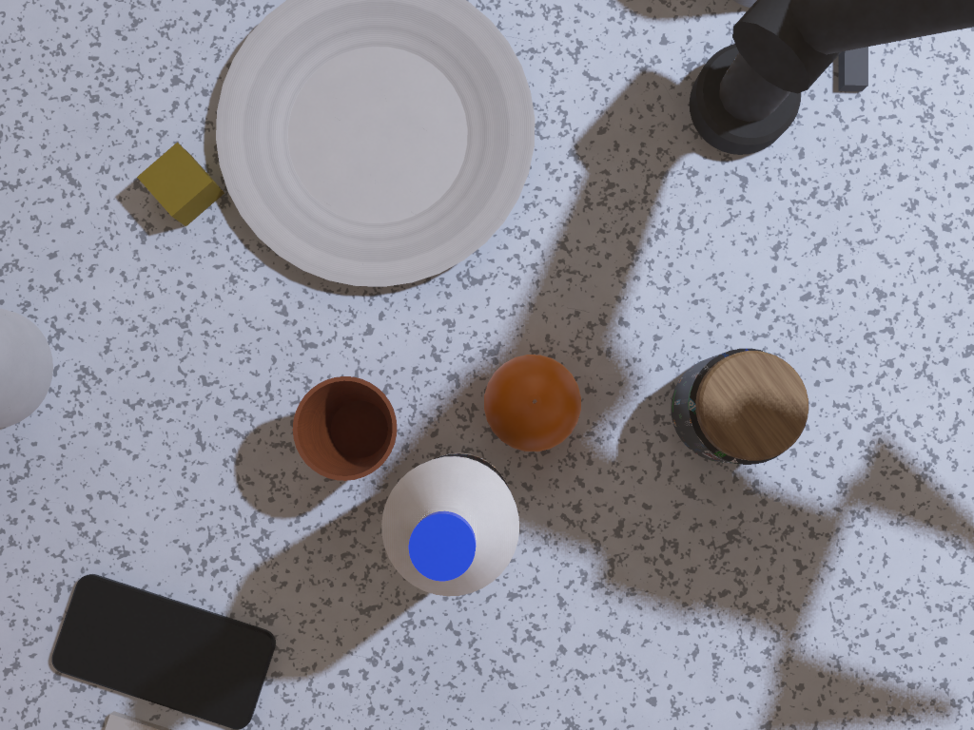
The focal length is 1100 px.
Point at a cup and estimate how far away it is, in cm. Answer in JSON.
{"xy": [344, 428], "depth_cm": 79.3}
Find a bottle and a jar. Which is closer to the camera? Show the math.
Bottle: at (448, 528), depth ~ 49.4 cm
Jar: at (740, 407), depth ~ 70.1 cm
Comparison: 49.4 < 70.1
Closer: bottle
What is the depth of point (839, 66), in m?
0.813
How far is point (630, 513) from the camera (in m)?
0.793
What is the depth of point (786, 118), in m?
0.777
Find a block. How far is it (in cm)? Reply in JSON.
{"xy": [853, 70], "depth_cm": 80.0}
